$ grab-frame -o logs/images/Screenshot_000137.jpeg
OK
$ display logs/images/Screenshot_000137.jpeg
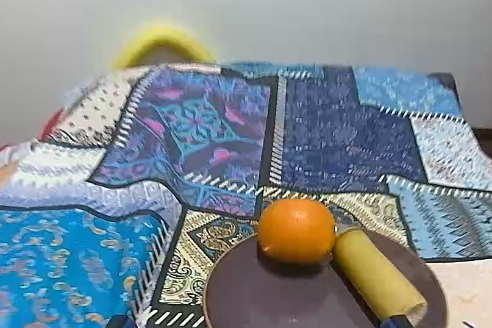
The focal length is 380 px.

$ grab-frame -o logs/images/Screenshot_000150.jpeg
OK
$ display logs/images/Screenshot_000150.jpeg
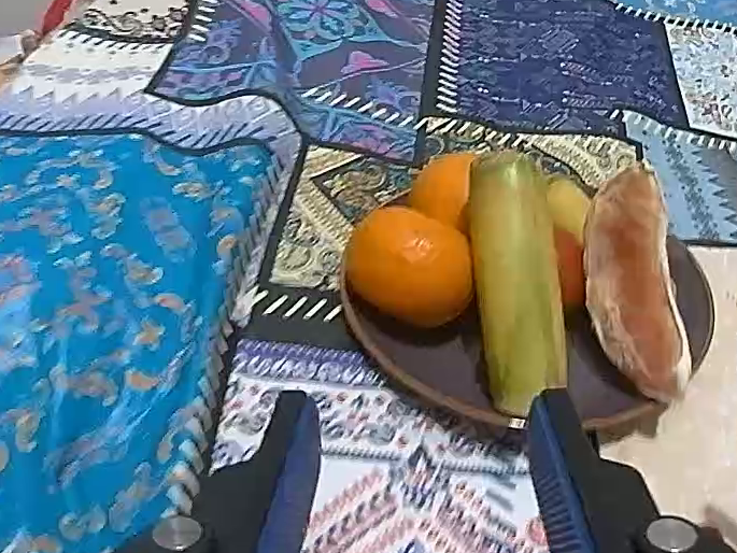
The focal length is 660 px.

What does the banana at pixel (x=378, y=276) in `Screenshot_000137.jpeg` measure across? 1.4 inches.
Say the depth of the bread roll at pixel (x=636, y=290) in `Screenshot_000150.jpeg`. 11.2 inches.
